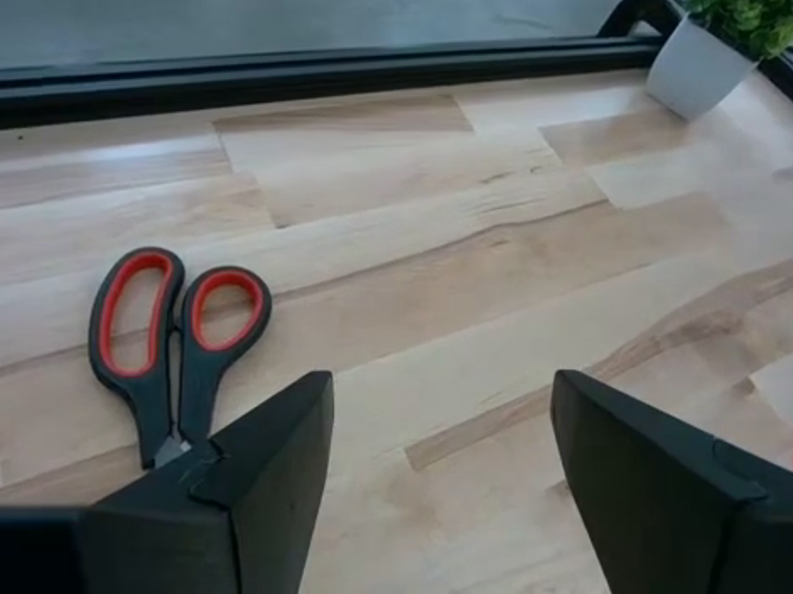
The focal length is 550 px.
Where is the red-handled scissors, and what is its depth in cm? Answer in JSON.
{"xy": [140, 383], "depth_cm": 22.2}
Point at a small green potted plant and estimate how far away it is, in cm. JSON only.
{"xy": [748, 21], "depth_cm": 39.8}
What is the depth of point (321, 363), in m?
0.26
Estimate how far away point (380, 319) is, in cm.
28.2
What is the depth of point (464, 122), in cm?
39.0
